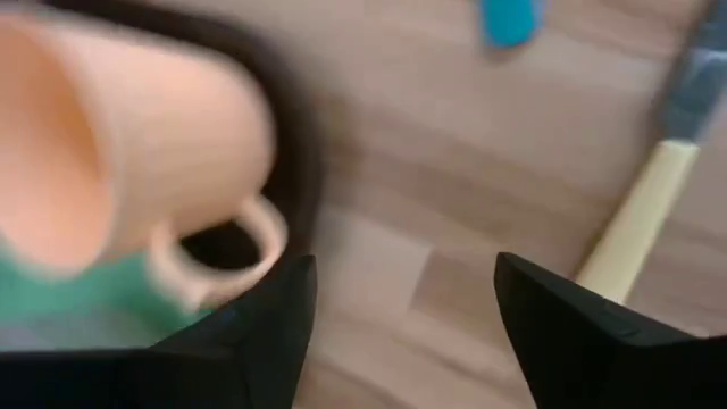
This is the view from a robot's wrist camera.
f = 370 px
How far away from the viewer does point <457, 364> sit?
approximately 7.4in

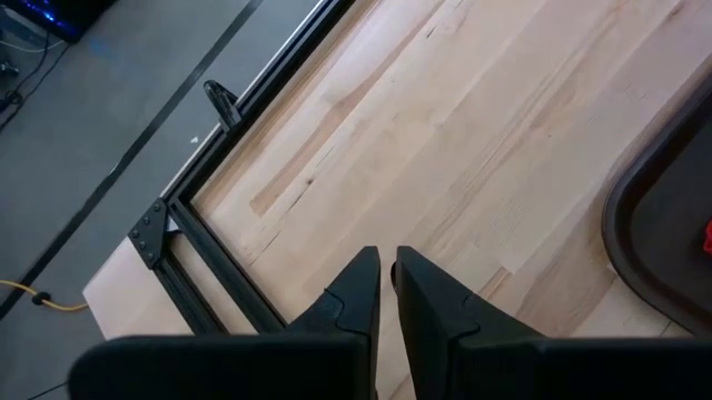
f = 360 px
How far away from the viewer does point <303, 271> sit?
approximately 14.2in

